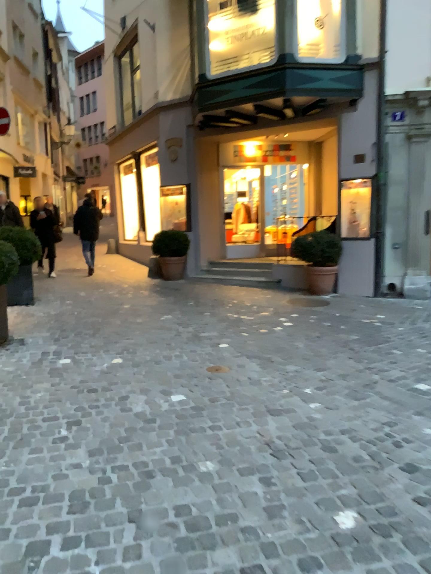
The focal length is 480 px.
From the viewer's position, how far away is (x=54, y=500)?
2186mm

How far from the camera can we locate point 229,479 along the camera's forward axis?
2352mm

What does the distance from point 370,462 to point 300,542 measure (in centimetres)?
79

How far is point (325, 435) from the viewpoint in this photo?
283 cm

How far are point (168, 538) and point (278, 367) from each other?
7.61 ft

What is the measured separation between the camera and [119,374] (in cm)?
390

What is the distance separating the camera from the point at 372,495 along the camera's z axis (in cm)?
222

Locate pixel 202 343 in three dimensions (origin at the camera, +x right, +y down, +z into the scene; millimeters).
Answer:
(-128, 637, 4887)

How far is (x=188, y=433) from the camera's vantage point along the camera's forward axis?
286cm

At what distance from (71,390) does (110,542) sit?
5.84ft

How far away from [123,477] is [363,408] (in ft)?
5.53

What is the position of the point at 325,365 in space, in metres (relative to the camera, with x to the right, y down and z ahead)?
(0.96, 0.74, 4.16)

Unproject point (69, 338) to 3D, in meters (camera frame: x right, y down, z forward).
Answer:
(-1.51, 0.60, 4.99)

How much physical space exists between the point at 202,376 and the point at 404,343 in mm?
2199

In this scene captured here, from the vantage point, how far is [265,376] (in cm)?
388

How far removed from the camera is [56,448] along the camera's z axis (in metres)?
2.66

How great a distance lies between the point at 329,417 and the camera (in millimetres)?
3084
